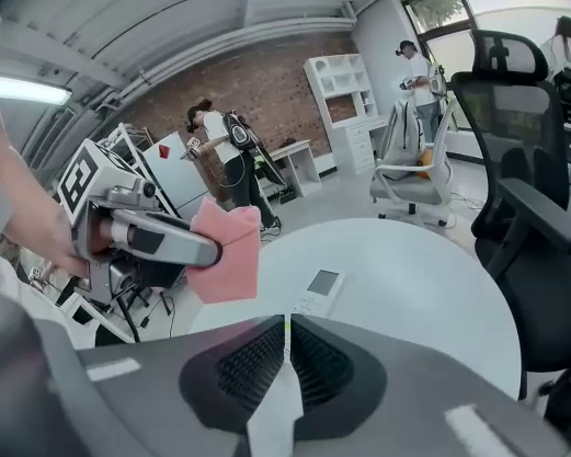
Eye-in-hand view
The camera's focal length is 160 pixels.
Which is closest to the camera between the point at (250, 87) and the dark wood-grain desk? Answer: Dark wood-grain desk not visible
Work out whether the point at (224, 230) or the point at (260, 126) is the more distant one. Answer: point at (260, 126)
